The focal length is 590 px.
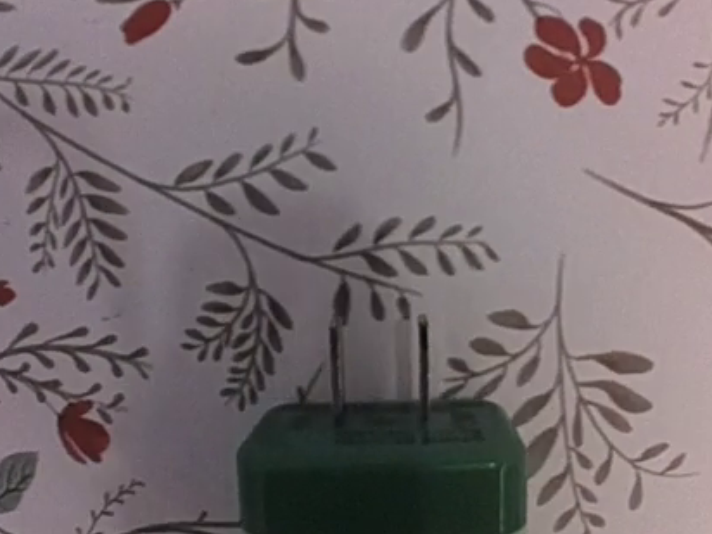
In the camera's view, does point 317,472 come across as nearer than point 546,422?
Yes

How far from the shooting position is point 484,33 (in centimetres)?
9.8

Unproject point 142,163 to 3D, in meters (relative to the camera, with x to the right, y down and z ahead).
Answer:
(-0.039, -0.019, 0.102)

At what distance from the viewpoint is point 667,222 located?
0.096 metres

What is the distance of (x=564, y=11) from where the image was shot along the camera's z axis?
96mm

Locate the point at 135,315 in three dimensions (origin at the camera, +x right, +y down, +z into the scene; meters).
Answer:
(-0.041, 0.009, 0.103)

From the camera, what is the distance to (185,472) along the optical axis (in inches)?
4.06

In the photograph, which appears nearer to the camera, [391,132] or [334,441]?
[334,441]

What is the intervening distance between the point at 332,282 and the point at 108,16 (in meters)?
0.069

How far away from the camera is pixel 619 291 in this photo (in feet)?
0.319

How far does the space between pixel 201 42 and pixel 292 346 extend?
58 mm

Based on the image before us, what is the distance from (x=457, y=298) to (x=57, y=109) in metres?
0.084

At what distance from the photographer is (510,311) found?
9.9 cm

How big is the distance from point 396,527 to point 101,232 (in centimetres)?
7.3

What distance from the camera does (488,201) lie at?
0.098 metres

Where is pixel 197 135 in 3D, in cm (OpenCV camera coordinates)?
(-2.8, -2.3, 10.1)

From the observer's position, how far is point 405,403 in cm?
9.7

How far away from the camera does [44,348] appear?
0.342 feet

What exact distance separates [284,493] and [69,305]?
0.192 feet

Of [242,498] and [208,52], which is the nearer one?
[242,498]
